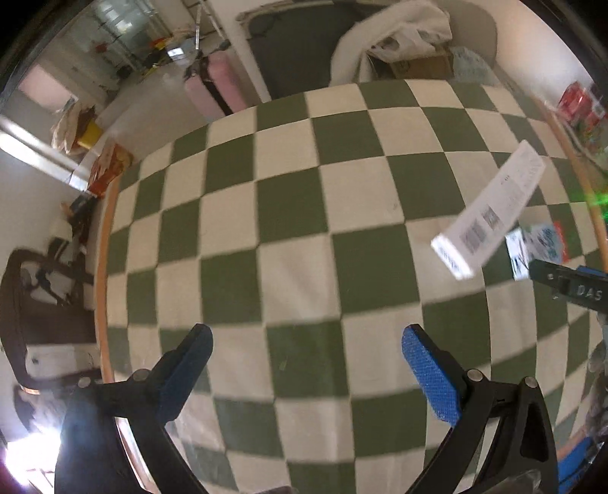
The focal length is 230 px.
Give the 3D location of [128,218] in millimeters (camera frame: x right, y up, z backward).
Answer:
(-281, 62, -285)

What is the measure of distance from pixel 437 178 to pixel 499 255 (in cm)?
10.5

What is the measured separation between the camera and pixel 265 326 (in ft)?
0.68

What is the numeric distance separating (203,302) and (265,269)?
0.08 meters

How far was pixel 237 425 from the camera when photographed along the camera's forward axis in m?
0.19

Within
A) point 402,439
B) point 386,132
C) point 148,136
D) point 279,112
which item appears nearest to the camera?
point 402,439

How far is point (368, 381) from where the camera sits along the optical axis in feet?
0.59

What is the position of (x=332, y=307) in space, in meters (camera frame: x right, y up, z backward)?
(0.023, -0.044, -0.201)

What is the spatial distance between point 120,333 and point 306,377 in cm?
27.4

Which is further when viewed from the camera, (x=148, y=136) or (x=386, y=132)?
(x=148, y=136)

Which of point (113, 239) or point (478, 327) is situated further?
point (113, 239)

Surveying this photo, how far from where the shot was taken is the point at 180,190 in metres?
0.27

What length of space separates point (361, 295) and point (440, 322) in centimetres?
7.9

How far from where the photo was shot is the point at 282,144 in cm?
25.0

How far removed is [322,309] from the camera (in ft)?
0.66

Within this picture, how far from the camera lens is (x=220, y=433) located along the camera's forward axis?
0.19 m

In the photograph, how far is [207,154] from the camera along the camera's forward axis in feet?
0.90
